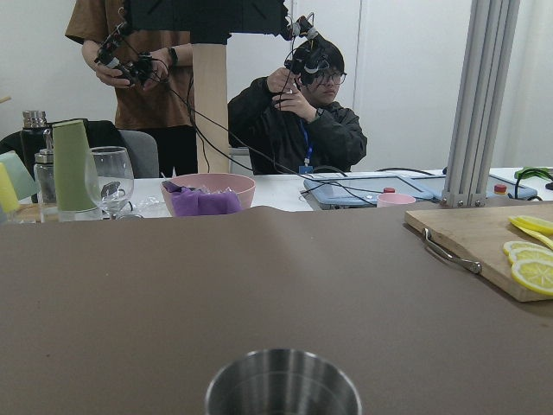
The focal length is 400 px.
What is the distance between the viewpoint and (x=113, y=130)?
1335 mm

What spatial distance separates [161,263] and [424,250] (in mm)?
329

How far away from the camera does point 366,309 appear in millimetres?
383

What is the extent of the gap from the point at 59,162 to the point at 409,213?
0.572 m

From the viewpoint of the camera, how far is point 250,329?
0.350 m

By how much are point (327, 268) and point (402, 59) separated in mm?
2410

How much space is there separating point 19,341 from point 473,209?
602mm

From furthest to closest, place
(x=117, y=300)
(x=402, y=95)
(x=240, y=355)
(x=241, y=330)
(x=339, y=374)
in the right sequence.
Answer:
(x=402, y=95) → (x=117, y=300) → (x=241, y=330) → (x=240, y=355) → (x=339, y=374)

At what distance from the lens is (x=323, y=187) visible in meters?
1.084

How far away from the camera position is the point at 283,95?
128.1 cm

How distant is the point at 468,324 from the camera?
14.27 inches

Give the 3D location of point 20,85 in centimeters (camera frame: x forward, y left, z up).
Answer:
(216.6, 139.0, 67.5)

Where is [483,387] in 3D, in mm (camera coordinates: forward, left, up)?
(288, -148, -128)

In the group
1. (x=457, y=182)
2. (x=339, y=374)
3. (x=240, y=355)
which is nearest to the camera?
(x=339, y=374)

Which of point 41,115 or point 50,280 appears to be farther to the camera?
point 41,115

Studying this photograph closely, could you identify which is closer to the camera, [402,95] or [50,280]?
[50,280]

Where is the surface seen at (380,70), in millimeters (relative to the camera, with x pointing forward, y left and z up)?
(2526, -651, 876)

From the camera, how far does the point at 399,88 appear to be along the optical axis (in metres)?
2.582

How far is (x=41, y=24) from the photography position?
2.100 meters

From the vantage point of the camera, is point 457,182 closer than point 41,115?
Yes

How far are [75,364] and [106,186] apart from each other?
40.0 centimetres

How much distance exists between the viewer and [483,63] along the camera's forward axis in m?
0.606

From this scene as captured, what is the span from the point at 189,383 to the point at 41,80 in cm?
240.0
